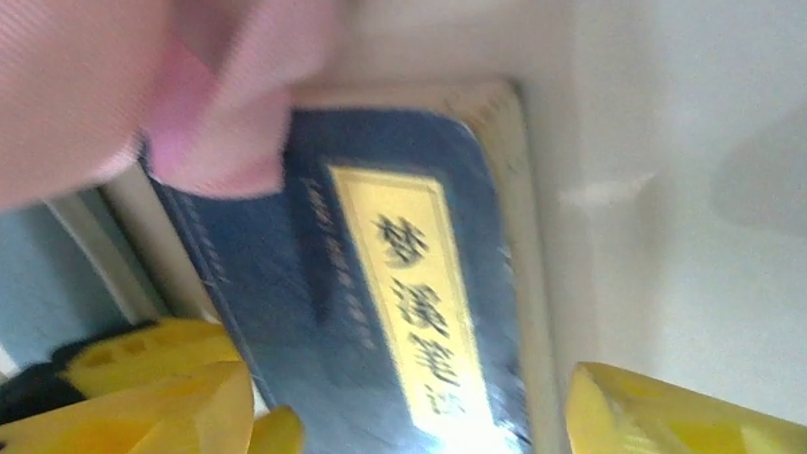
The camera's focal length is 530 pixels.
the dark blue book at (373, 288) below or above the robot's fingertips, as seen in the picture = above
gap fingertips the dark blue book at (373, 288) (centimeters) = 4.4
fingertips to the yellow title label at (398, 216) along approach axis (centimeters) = 3.3
